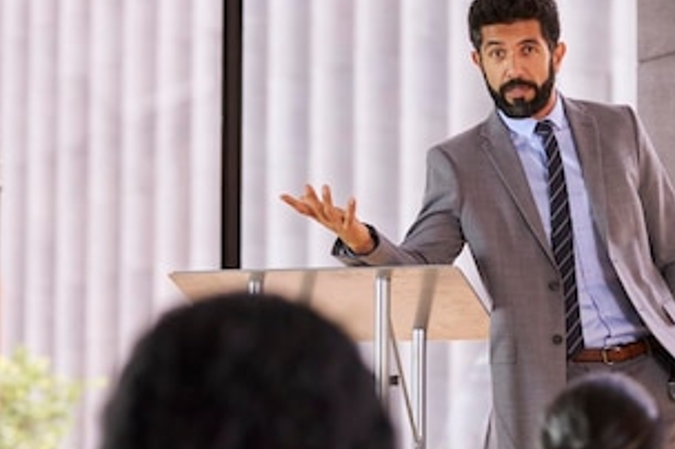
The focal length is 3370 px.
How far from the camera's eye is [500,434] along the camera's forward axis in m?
8.90

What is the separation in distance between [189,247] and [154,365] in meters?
8.32

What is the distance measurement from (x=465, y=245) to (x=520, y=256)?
2.63 ft

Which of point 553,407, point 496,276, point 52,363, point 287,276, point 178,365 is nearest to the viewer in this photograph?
point 178,365

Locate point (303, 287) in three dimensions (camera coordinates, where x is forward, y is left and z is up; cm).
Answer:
(780, 8, -15)

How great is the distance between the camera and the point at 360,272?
25.4 feet

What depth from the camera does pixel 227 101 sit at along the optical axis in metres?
10.8

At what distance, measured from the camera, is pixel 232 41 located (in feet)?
35.5

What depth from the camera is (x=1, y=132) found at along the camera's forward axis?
1075cm

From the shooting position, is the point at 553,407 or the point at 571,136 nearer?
the point at 553,407

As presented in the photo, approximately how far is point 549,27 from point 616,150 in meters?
0.43

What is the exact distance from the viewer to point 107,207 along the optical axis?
10.8 meters

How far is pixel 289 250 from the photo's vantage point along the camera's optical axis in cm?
1081

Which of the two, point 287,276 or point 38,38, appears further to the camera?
point 38,38

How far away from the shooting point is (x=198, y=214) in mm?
10844

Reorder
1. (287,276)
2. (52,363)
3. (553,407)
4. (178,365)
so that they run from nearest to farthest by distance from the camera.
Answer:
(178,365)
(553,407)
(287,276)
(52,363)

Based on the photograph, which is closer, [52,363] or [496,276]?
[496,276]

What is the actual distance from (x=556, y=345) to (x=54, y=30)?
2646mm

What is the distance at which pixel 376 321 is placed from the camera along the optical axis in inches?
315

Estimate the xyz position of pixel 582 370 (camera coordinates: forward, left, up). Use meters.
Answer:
(8.83, -0.64, -0.38)

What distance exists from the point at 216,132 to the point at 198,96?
0.13 m

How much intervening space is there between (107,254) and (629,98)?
68.7 inches

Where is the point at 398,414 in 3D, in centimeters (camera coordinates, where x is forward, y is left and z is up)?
(1035, -19, -58)
